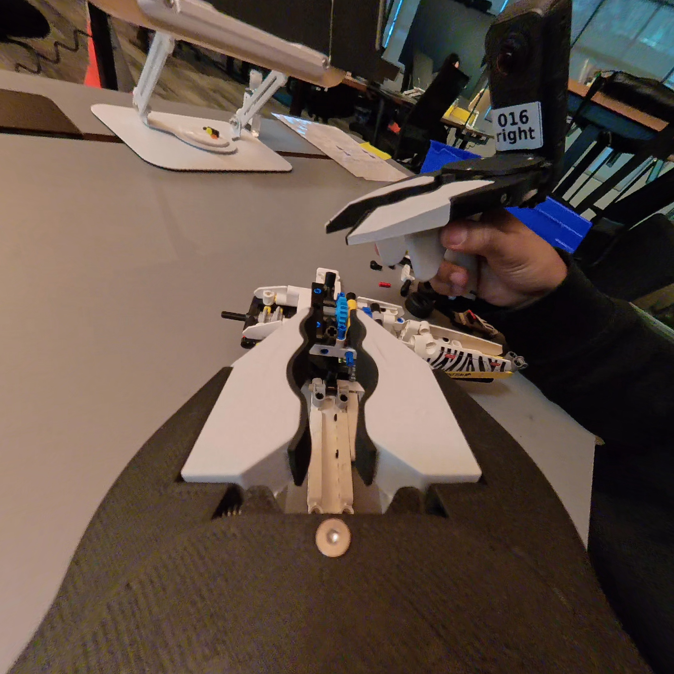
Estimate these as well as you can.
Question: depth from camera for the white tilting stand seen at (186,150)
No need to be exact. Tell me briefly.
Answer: Roughly 38cm from the viewpoint.

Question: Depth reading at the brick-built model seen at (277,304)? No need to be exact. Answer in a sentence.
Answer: The depth is 19cm.

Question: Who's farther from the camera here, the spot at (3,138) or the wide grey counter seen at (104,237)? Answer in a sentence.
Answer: The spot at (3,138) is farther.

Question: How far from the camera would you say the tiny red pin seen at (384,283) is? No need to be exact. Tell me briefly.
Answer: Depth: 33cm.

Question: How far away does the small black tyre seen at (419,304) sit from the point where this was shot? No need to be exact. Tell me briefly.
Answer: Around 31cm.

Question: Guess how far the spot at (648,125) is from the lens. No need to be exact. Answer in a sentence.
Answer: It's 115cm away.

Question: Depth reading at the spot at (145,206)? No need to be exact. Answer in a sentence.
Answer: The camera is 28cm from the spot at (145,206).

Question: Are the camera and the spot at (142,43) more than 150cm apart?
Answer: yes

